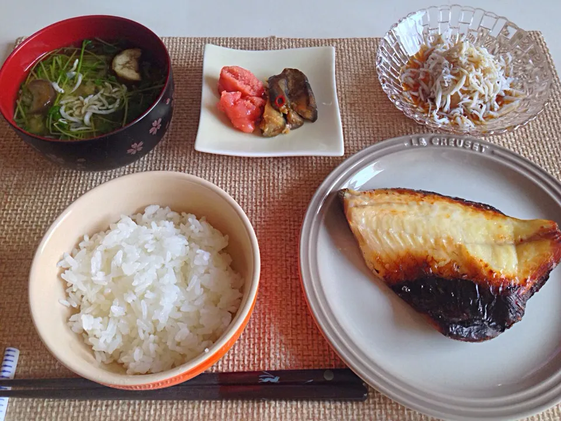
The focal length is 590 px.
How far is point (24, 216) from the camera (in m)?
0.365
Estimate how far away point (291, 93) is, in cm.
40.1
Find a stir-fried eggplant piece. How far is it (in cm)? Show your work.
Location: (293, 93)
Edges: (275, 75), (317, 118)
Span in pixels = √((317 − 275)² + (118 − 75)²) = 60 px
Real span ≈ 4.1 cm
Distance = focal length × real span / span in pixels = 590 × 4.1 / 60 = 40.3 cm
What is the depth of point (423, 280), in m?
0.328
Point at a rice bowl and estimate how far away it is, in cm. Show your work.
Location: (99, 222)
Edges: (46, 347), (242, 210)
Span in pixels = √((242 − 46)² + (347 − 210)²) = 239 px
Real span ≈ 12.7 cm
Distance = focal length × real span / span in pixels = 590 × 12.7 / 239 = 31.4 cm
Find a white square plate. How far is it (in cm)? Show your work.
Location: (263, 69)
Edges: (200, 104), (338, 104)
Span in pixels = 338 − 200 = 138 px
Real span ≈ 9.3 cm
Distance = focal length × real span / span in pixels = 590 × 9.3 / 138 = 39.8 cm
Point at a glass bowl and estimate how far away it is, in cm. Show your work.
Location: (477, 34)
Edges: (381, 41), (551, 80)
Span in pixels = √((551 − 381)² + (80 − 41)²) = 174 px
Real span ≈ 12.7 cm
Distance = focal length × real span / span in pixels = 590 × 12.7 / 174 = 43.1 cm
